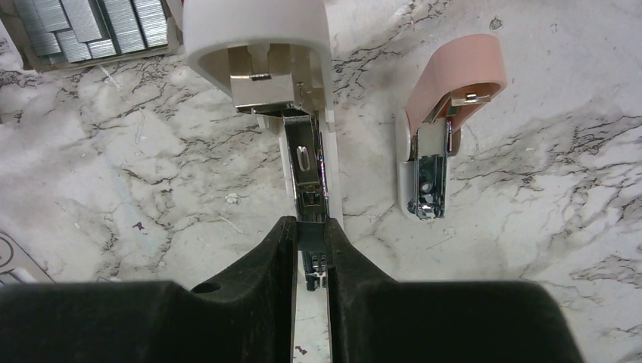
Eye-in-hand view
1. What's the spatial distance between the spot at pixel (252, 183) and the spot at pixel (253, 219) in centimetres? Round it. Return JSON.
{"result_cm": 2}
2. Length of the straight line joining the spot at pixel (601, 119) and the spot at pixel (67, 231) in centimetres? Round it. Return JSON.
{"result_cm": 31}
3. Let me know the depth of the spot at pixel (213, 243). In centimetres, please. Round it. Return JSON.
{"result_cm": 20}
